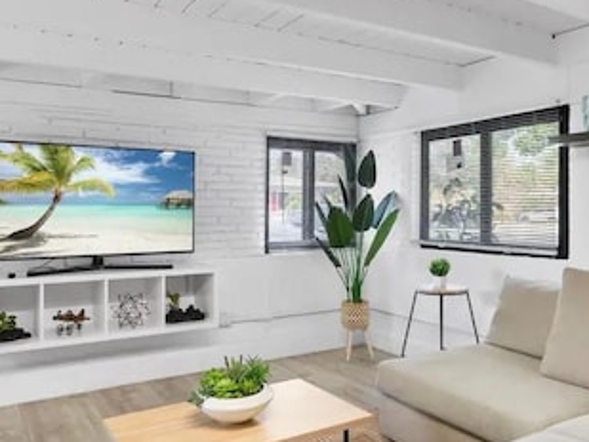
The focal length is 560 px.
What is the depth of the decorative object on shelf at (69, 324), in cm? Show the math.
Endpoints: (51, 318), (91, 318)
Actual size ~ 28.5 cm
Apparent size = 91 - 51 = 40 px
Depth = focal length * actual size / apparent size = 560 * 28.5 / 40 = 399.0 cm
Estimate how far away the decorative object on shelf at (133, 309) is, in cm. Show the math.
Endpoints: (112, 311), (150, 311)
Actual size ~ 28.8 cm
Apparent size = 150 - 112 = 38 px
Depth = focal length * actual size / apparent size = 560 * 28.8 / 38 = 424.4 cm
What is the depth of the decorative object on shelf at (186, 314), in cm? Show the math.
Endpoints: (165, 317), (205, 312)
Actual size ~ 32.0 cm
Apparent size = sqrt((205 - 165)**2 + (317 - 312)**2) = 40 px
Depth = focal length * actual size / apparent size = 560 * 32.0 / 40 = 448.0 cm
